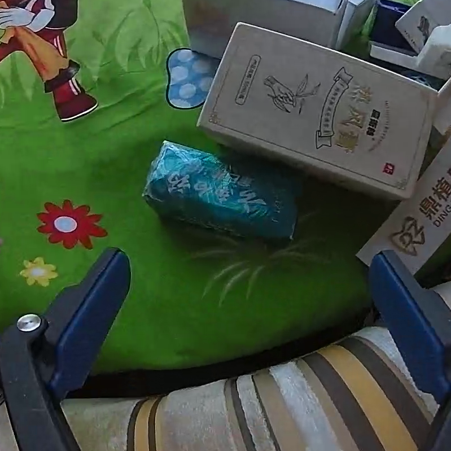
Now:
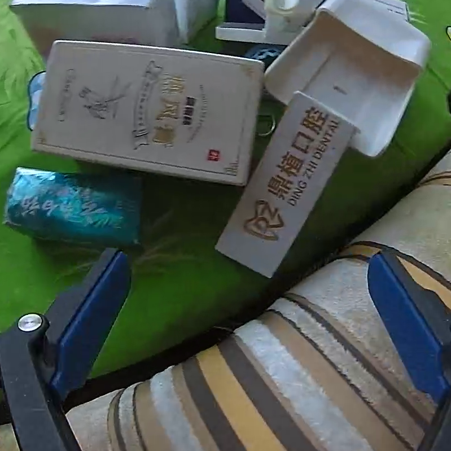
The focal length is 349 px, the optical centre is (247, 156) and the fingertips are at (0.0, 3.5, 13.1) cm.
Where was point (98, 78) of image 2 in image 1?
[286, 70]
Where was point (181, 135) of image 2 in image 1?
[363, 144]
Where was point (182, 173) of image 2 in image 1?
[358, 180]
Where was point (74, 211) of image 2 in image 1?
[230, 197]
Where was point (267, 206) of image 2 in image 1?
[415, 224]
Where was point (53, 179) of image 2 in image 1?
[208, 160]
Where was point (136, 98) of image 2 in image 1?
[325, 99]
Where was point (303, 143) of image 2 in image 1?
out of view
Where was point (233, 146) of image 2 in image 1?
[407, 164]
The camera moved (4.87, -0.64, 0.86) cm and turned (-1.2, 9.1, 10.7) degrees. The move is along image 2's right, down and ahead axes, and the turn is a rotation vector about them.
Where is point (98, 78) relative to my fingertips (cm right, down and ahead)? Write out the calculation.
Match in image 1: (286, 70)
Lens distortion: too large to triangulate
Depth: about 13.3 cm
Right of the camera: about -6.2 cm
Down from the camera: about -3.3 cm
Offset = (right, down, depth) - fingertips = (-6.2, -3.3, 13.3) - (0.0, 3.5, 13.1) = (-6.2, -6.8, 0.2) cm
Between the fingers? no
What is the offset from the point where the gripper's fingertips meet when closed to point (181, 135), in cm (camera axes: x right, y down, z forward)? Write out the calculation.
Match in image 1: (363, 144)
Lens distortion: small
Without the rotation = (363, 144) rotated by (1.2, -9.1, -10.7) degrees = (300, 122)
Disparity in x = 300 - 181 = 119 px
Pixels from centre = 300 - 247 = 53 px
Depth = (focal length * move right - pixels from centre * move ahead) / disparity = (349 * 4.87 - 53 * 0.86) / 119 = (1699.63 - 45.58) / 119 = 1654.05 / 119 = 13.9 cm
Right of the camera = (x - centre x) * depth / focal length = (181 - 247) * 13.9 / 349 = -2.6 cm
Down from the camera = (y - centre y) * depth / focal length = (135 - 156) * 13.9 / 349 = -0.8 cm
Offset = (right, down, depth) - fingertips = (-2.6, -0.8, 13.9) - (0.0, 3.5, 13.1) = (-2.6, -4.3, 0.8) cm
Between the fingers? no
